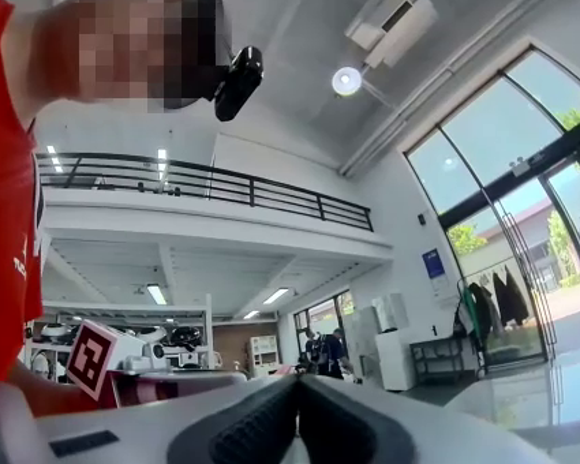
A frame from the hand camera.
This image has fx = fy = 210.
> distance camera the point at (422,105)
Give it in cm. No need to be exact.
367 centimetres
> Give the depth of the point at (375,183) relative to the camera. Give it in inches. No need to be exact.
183 inches
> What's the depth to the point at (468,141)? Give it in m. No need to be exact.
3.05 metres
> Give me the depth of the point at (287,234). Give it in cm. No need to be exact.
288 centimetres
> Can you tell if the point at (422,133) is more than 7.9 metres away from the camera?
no
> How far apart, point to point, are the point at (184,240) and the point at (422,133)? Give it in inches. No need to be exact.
193 inches
